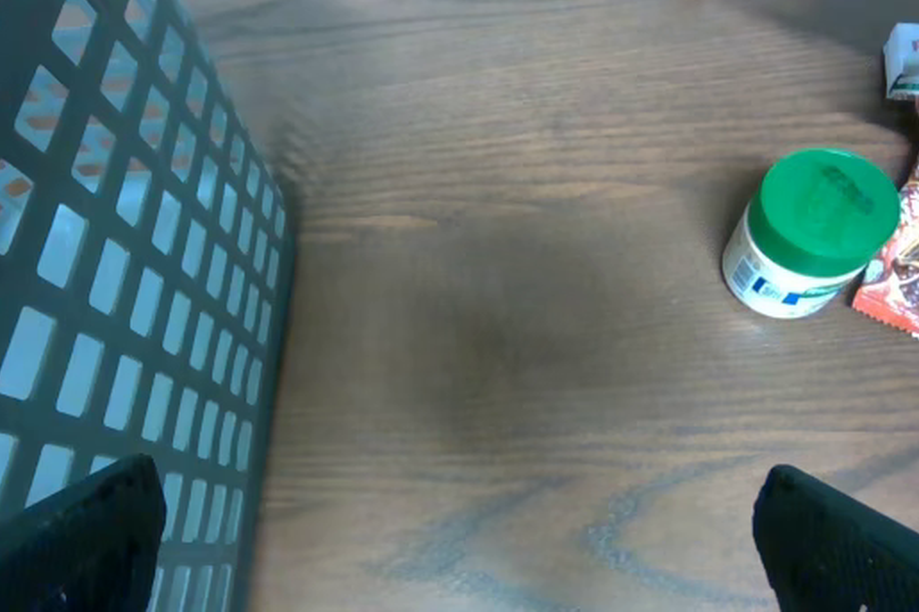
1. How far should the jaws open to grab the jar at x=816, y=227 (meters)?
Roughly 0.063m
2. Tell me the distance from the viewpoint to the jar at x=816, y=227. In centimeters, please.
Roughly 28.7cm
